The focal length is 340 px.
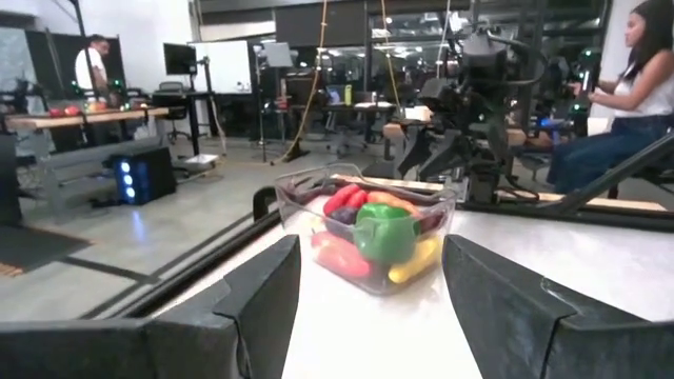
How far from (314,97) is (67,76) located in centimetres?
237.4

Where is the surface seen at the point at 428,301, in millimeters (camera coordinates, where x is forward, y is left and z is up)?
(419, -108, -134)

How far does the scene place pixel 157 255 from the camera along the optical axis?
7.105 ft

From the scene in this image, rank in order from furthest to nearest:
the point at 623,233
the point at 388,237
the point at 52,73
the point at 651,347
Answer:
the point at 52,73, the point at 623,233, the point at 388,237, the point at 651,347

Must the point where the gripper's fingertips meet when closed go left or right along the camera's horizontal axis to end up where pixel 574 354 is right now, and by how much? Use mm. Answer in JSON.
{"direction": "right", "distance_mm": 27}

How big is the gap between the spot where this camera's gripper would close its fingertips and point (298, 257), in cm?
2.4

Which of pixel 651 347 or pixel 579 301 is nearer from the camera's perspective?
pixel 651 347

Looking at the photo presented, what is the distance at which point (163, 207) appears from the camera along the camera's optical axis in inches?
116.38

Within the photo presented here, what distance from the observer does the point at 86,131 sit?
2808 mm

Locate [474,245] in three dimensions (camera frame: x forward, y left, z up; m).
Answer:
(0.096, -0.038, -0.015)

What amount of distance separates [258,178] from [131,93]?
57.68 inches

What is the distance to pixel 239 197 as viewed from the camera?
125.96 inches

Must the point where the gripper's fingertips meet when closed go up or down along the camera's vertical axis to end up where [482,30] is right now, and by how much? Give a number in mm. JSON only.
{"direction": "up", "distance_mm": 257}

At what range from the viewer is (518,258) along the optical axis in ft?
1.665

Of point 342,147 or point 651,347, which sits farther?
point 342,147

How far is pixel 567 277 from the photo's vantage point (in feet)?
1.500

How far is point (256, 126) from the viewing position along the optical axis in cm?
485.6

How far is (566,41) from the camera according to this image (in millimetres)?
4007

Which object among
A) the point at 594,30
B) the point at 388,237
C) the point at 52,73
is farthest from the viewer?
the point at 594,30

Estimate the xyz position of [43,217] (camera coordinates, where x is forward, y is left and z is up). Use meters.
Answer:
(2.759, 2.427, -0.203)

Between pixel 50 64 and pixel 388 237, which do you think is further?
pixel 50 64

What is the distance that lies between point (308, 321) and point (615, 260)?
1.498 feet

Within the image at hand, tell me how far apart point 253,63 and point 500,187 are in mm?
4302

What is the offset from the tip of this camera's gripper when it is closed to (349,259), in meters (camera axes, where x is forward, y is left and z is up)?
(0.329, -0.001, -0.067)

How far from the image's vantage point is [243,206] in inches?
116.65

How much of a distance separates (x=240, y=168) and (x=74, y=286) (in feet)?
7.997

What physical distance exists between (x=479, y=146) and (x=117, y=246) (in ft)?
8.243
